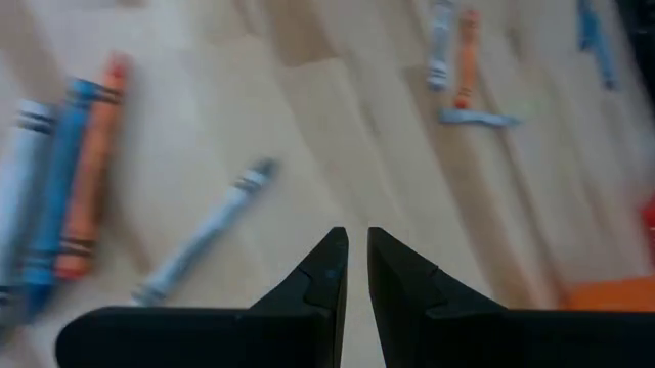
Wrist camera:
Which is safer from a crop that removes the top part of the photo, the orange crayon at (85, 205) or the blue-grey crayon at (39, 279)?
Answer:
The blue-grey crayon.
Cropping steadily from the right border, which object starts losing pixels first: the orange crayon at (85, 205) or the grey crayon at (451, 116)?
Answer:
The grey crayon.
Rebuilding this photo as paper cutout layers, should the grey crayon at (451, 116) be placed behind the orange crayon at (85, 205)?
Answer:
Yes.
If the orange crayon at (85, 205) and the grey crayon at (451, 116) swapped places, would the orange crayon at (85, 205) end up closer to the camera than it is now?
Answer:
No.
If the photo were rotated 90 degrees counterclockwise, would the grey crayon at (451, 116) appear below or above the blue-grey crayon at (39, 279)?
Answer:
Above.
